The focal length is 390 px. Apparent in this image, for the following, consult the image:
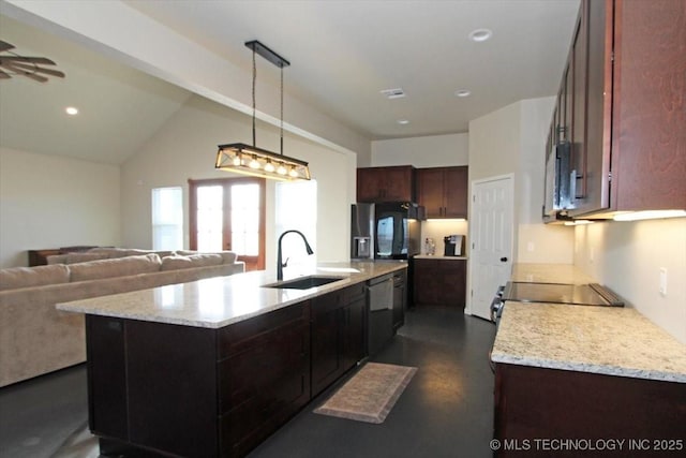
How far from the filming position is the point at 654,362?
4.26 feet

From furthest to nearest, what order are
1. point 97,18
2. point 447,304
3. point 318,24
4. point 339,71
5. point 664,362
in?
point 447,304
point 339,71
point 318,24
point 97,18
point 664,362

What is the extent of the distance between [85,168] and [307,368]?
27.1 ft

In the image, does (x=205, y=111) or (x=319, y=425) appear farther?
(x=205, y=111)

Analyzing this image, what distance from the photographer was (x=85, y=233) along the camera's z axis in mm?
8500

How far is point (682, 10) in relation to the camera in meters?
1.06

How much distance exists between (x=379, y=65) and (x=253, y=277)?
238 centimetres

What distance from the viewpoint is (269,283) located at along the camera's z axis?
10.3 ft

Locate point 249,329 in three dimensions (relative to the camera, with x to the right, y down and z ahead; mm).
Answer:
(-531, 571, 2188)

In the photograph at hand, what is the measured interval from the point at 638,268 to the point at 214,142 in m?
7.52

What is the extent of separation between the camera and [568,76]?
81.4 inches

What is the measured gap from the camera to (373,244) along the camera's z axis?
6410mm

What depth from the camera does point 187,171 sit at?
8.33 metres

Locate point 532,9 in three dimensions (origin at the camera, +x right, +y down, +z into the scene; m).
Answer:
(1.37, -1.59, 2.80)

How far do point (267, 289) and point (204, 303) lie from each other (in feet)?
1.87

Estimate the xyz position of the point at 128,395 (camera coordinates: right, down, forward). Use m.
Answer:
(-1.21, 0.94, 2.18)

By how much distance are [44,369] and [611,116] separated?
4.39 m

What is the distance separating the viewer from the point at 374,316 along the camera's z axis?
13.1 feet

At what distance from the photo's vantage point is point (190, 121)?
825 cm

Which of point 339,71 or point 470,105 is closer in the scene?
point 339,71

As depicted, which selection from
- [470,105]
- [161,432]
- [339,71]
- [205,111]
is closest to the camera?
[161,432]

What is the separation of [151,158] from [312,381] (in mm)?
7730

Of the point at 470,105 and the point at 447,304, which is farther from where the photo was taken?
the point at 447,304
